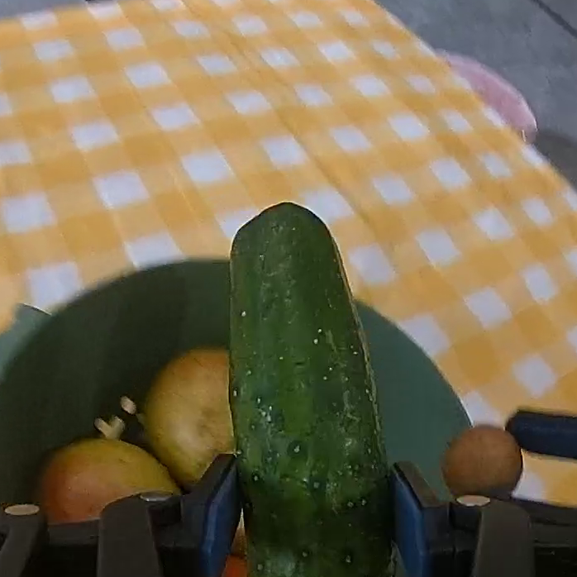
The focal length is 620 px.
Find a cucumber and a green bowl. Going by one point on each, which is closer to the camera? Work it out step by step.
Cucumber: pixel (311, 451), depth: about 13.3 cm
Green bowl: pixel (63, 369), depth: about 22.8 cm
Compare the depths: 13.3 < 22.8
Closer to the camera: cucumber
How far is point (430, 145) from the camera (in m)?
0.48
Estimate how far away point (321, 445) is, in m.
0.13
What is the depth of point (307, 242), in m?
0.15
